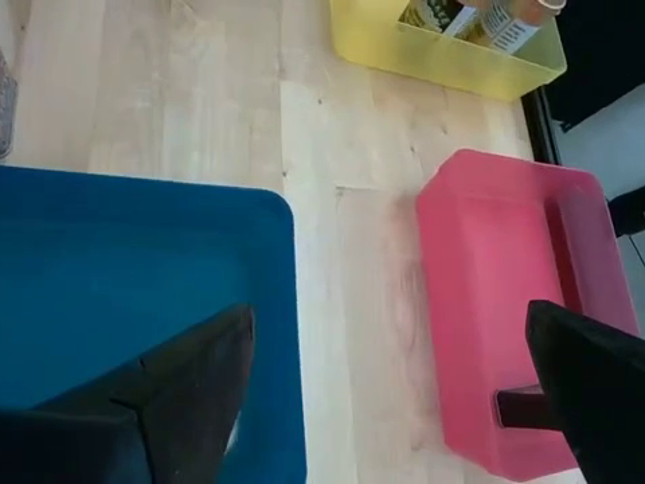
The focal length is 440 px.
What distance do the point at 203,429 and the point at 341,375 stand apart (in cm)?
26.8

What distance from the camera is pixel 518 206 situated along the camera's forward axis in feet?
1.49

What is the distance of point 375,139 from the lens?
1.360 ft

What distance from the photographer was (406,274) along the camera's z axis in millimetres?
383

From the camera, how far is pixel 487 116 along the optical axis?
0.48 metres

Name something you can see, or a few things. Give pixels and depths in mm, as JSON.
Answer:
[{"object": "dark box", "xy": [520, 405], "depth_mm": 350}, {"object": "blue tray", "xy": [78, 296], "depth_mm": 288}]

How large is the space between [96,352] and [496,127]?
1.451 feet

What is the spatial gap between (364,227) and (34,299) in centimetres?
24.3

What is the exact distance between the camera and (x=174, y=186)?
0.26m

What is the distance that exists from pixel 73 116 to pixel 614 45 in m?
1.70

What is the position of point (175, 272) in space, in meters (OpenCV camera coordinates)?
(-0.103, 0.021, 0.314)

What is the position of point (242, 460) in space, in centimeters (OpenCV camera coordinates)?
(-5.3, 14.5, 29.2)

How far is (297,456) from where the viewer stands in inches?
9.82

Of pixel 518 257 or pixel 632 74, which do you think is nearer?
pixel 518 257

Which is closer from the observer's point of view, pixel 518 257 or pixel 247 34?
pixel 247 34

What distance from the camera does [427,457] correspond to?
340mm

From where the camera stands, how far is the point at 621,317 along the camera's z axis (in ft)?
1.27

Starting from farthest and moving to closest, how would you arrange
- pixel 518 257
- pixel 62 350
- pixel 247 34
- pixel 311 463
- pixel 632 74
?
pixel 632 74 → pixel 518 257 → pixel 247 34 → pixel 311 463 → pixel 62 350
